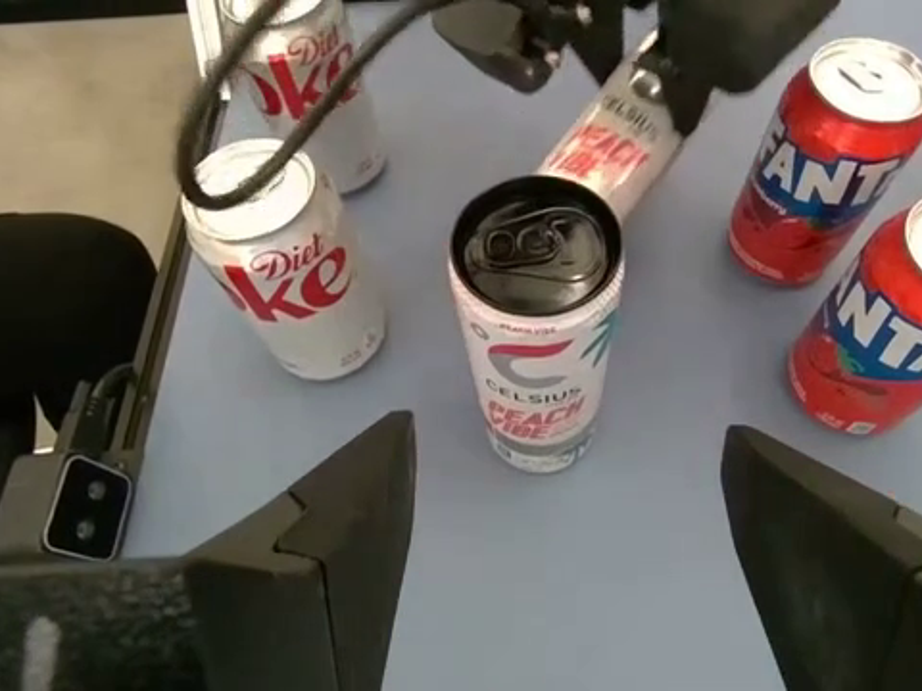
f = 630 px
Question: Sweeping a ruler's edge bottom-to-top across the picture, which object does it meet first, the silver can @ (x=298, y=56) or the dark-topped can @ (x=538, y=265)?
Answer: The dark-topped can.

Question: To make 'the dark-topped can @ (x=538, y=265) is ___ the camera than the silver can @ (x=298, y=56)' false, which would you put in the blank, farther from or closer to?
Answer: Farther from.

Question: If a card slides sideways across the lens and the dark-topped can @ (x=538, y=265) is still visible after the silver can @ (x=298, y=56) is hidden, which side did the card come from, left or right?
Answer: Left.

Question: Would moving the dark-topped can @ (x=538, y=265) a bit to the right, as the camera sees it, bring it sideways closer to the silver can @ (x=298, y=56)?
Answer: No.

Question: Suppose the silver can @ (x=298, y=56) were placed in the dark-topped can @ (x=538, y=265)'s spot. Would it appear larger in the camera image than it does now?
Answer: Yes.

